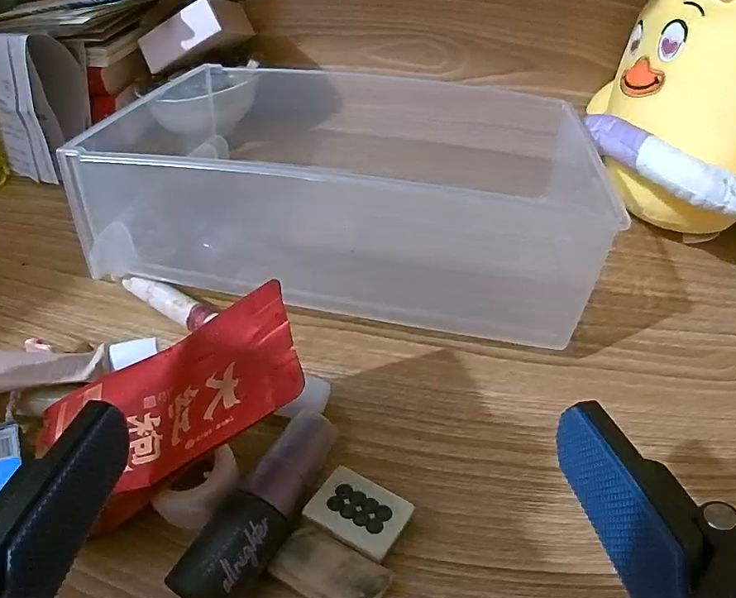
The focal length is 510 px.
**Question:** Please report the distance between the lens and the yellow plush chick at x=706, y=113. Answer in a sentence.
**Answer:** That's 9.1 inches.

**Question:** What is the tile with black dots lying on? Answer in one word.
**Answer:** Table

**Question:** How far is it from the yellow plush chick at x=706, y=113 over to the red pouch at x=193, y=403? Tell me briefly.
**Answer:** ~11.7 inches

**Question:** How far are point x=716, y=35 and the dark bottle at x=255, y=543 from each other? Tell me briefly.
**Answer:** 13.5 inches or so.

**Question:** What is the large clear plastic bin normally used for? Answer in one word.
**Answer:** Storage

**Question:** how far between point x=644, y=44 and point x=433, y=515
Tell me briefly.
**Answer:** Looks like 11.9 inches.

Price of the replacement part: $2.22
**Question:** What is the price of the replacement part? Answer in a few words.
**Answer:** It costs $2.22

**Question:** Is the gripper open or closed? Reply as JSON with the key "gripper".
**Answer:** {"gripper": "open"}

